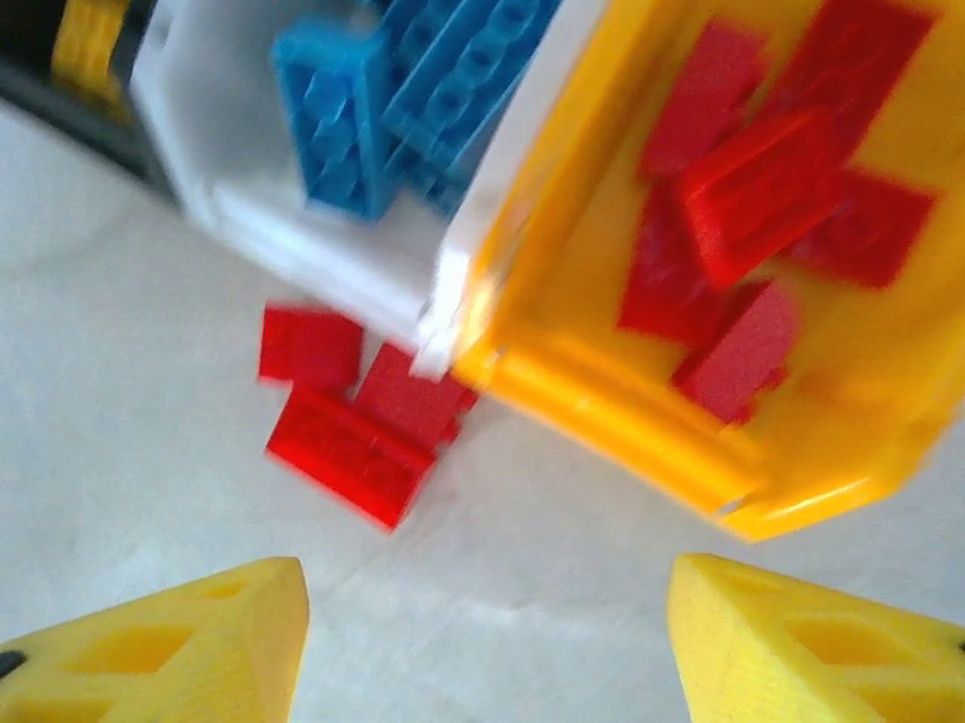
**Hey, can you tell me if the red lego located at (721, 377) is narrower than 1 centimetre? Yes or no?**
No.

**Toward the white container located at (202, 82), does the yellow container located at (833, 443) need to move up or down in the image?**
Up.

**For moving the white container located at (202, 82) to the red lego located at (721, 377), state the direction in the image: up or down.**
Down.

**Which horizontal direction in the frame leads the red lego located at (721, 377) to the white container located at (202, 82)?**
Left.

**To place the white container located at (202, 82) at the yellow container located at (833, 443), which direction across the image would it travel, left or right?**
Right.

